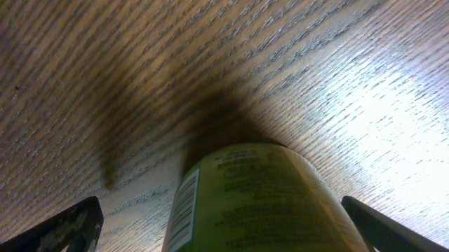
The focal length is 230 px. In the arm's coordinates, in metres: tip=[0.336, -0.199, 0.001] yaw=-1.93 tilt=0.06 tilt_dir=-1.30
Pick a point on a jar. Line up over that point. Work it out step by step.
Jar: pixel (259, 203)
Going straight down, the gripper lands at: (221, 191)
Gap right in the picture ≈ 0.009 m
Gap up in the picture ≈ 0.028 m (measured parallel to the ground, though from here the point appears below the landing spot)
Picture right, in the arm's axes = (cos(yaw), sin(yaw)) = (cos(-1.93), sin(-1.93)) = (-0.352, -0.936)
Picture up, in the arm's axes = (-sin(yaw), cos(yaw)) = (0.936, -0.352)
Move = gap right · picture right + gap up · picture up = 0.009 · (-0.352, -0.936) + 0.028 · (0.936, -0.352) = (0.023, -0.018) m
Goal = tip + move = (0.336, -0.199) + (0.023, -0.018) = (0.359, -0.217) m
Length of the move = √(0.023² + (-0.018)²) = 0.029 m
Lined up before the move (within 0.02 m)? 0.029 ≥ 0.02, so no
